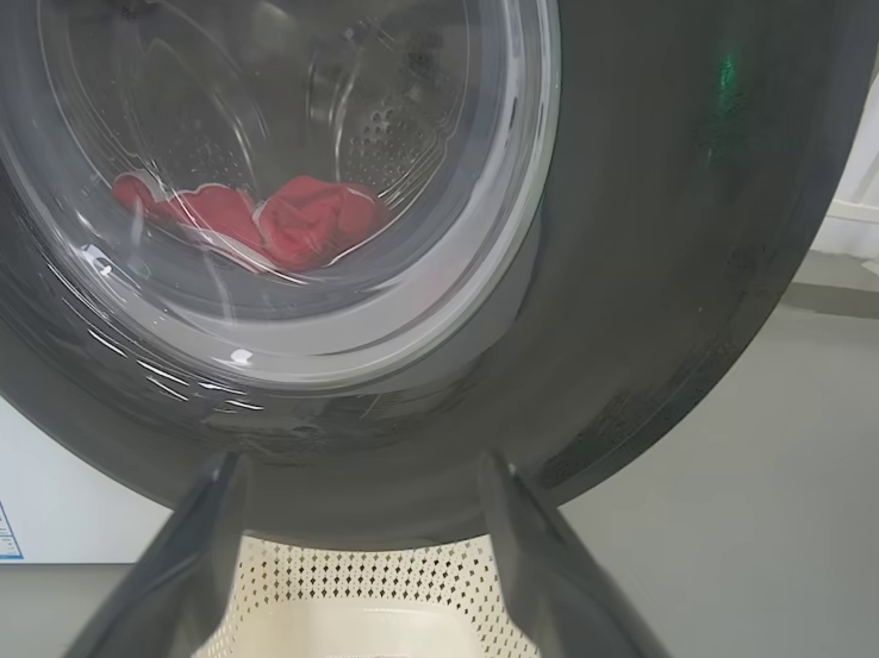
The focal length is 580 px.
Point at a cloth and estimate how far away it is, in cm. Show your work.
Position in the image: (287, 233)
Endpoints: (150, 219), (381, 226)
Span in pixels = √((381 - 150)² + (226 - 219)²) = 231 px
True span ≈ 18.6 cm
Depth = focal length · true span / span in pixels = 580 · 18.6 / 231 = 46.7 cm
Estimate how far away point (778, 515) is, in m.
0.821
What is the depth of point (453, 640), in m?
0.604
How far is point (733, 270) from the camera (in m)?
0.222
